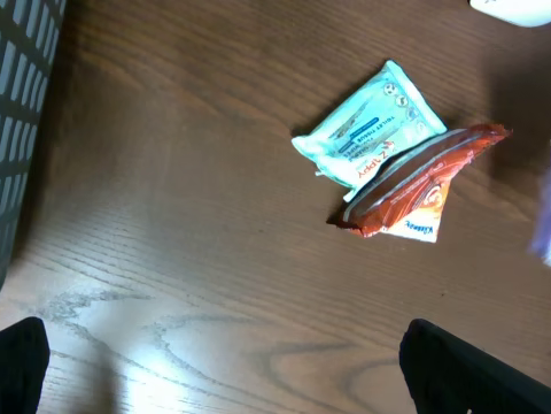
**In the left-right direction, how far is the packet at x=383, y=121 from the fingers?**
right 5.8 in

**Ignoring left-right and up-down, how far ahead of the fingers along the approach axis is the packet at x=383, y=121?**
10.6 in

